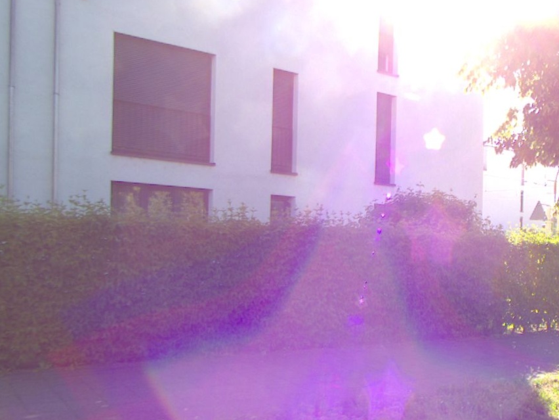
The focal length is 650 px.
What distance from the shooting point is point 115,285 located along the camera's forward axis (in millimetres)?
7176

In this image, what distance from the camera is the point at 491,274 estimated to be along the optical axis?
9934 mm

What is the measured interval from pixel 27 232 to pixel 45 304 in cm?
73

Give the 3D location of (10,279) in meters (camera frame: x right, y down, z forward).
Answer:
(-2.61, 0.67, 6.78)

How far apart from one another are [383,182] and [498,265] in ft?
23.8

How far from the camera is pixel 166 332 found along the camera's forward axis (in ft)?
24.7

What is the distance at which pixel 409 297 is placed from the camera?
365 inches

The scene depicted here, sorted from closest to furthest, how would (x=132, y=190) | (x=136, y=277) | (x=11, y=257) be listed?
(x=11, y=257) → (x=136, y=277) → (x=132, y=190)

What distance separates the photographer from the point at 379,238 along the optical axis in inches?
351

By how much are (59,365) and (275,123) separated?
385 inches

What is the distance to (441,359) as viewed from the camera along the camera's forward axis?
305 inches

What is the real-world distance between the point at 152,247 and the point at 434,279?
423cm

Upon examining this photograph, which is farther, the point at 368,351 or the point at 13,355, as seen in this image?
the point at 368,351

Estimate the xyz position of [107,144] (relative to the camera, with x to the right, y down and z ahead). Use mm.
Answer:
(-3322, -1223, 13560)

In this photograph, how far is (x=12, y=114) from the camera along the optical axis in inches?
500

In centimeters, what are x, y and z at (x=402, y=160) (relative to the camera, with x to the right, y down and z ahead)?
(336, -130, 1753)

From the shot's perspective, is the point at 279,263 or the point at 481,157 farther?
the point at 481,157

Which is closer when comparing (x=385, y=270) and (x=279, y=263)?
(x=279, y=263)

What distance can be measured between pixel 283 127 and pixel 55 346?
960cm

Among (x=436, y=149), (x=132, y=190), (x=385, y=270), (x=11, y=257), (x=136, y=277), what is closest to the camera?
(x=11, y=257)

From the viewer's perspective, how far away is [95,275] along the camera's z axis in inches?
283

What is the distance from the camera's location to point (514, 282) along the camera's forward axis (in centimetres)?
1008

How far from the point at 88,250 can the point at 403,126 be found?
12.0 meters
